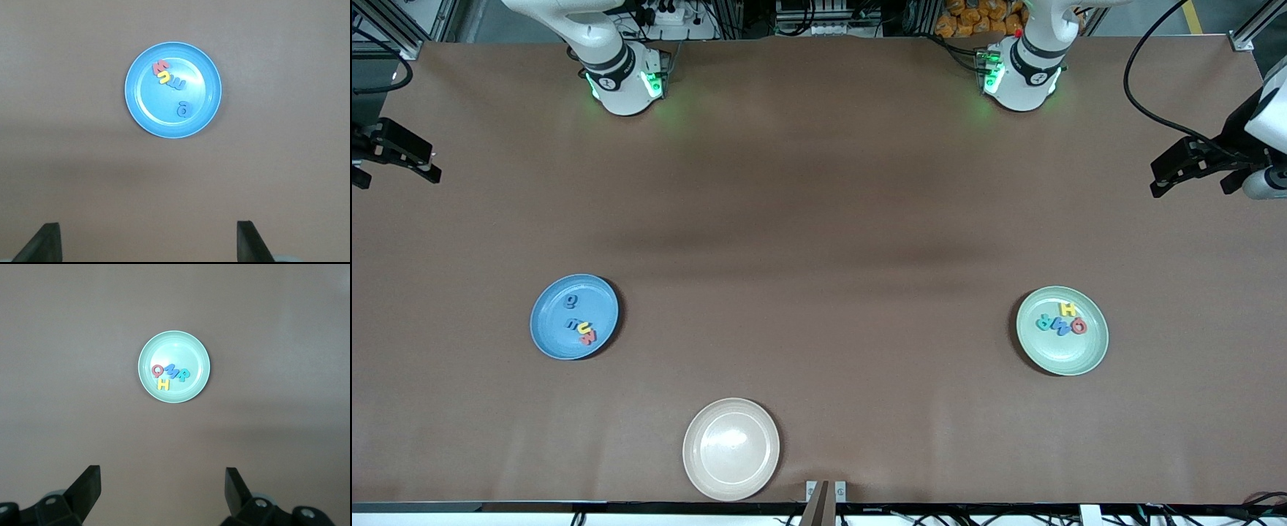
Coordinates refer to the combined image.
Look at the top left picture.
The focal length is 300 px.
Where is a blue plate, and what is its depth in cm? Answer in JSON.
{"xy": [194, 74], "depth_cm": 62.8}
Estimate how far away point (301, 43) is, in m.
0.62
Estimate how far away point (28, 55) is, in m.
0.63
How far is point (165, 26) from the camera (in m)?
0.62
